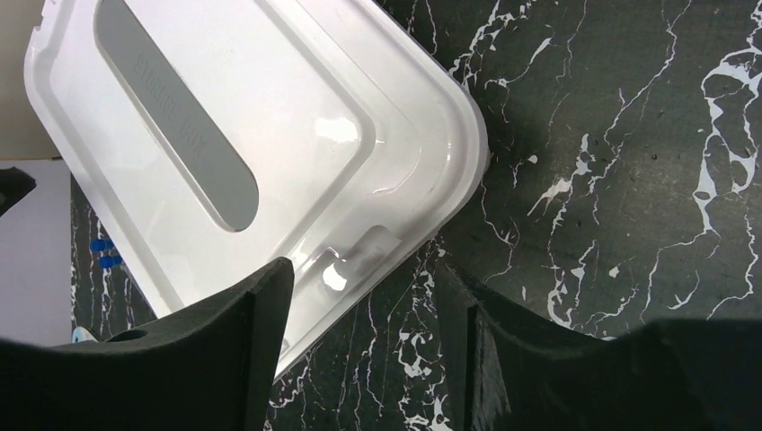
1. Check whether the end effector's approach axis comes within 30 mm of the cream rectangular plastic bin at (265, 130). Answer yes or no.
No
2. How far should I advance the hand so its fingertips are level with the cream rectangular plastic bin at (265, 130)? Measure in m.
In the pointing direction, the distance still to close between the jaws and the cream rectangular plastic bin at (265, 130) is 0.061 m.
